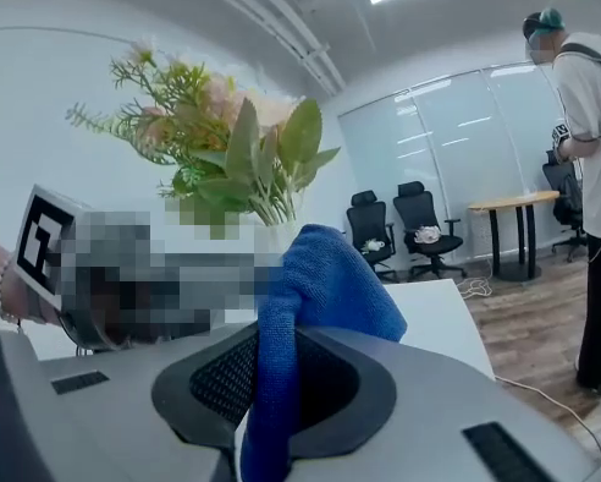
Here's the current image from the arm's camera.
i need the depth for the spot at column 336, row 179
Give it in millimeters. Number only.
2503
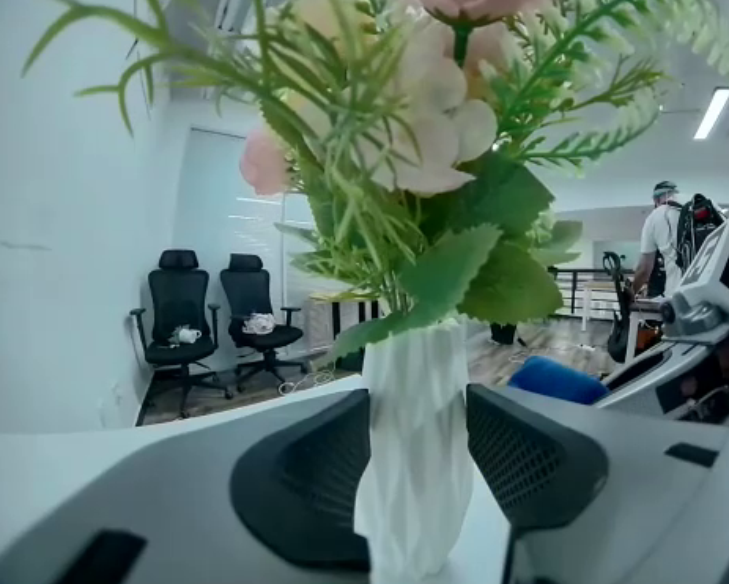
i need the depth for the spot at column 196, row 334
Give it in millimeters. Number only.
1830
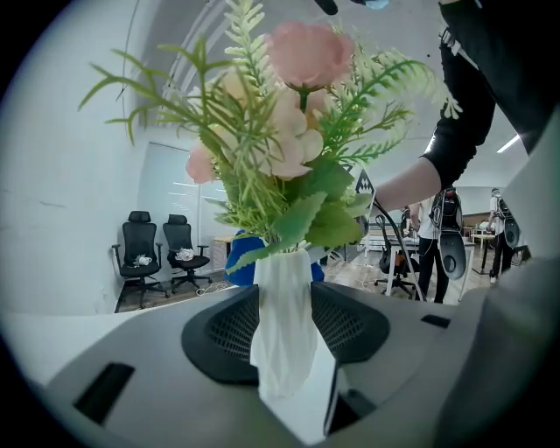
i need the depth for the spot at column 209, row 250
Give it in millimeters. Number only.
2454
